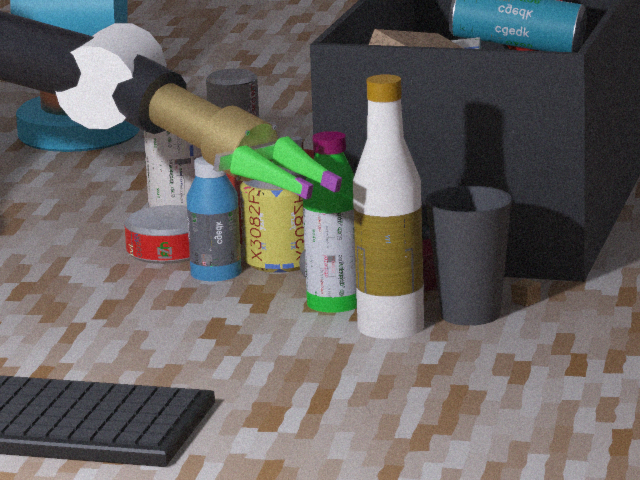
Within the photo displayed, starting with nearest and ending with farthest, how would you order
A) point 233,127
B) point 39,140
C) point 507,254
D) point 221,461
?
point 221,461
point 233,127
point 507,254
point 39,140

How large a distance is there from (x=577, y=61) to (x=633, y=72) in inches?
11.73

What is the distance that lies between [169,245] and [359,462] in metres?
0.511

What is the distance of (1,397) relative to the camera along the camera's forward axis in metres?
2.048

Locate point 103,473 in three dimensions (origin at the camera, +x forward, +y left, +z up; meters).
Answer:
(1.937, 0.171, -0.184)

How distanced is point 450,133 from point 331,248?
166 mm

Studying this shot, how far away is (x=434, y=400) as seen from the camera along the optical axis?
6.732ft

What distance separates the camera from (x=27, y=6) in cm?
272.7

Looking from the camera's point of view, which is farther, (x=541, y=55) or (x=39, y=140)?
(x=39, y=140)

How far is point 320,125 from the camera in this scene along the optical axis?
2.329 meters

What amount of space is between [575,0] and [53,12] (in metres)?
0.579

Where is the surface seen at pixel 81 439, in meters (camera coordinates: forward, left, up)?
(1.964, 0.191, -0.159)

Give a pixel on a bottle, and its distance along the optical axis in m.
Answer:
(330, 231), 2.229 m

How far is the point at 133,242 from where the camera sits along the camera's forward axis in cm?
240.2

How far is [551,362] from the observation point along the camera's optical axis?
2.122 metres

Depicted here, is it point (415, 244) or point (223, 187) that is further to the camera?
point (223, 187)

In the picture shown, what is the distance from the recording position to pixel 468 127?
2289 millimetres

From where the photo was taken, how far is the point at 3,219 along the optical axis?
8.350ft
